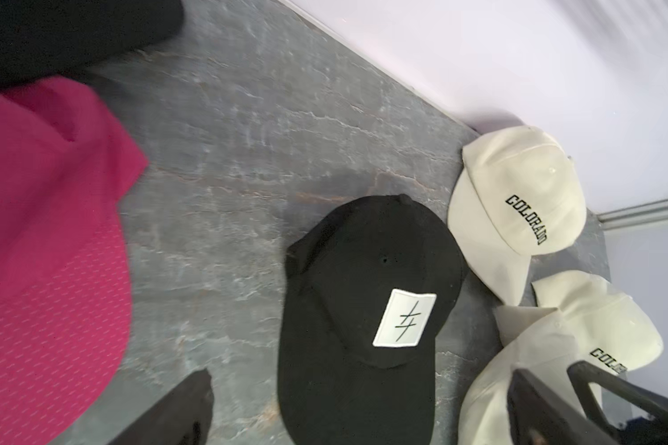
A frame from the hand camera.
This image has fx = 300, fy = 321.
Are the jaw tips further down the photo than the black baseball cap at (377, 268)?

Yes.

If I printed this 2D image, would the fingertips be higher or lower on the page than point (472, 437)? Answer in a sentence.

The fingertips are higher in the 2D image.

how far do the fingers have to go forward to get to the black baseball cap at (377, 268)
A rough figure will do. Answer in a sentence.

Looking down the gripper's axis, the fingertips are behind the black baseball cap at (377, 268) by 5 inches.

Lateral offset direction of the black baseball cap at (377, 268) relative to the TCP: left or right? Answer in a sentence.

Relative to the end effector, the black baseball cap at (377, 268) falls on the right.

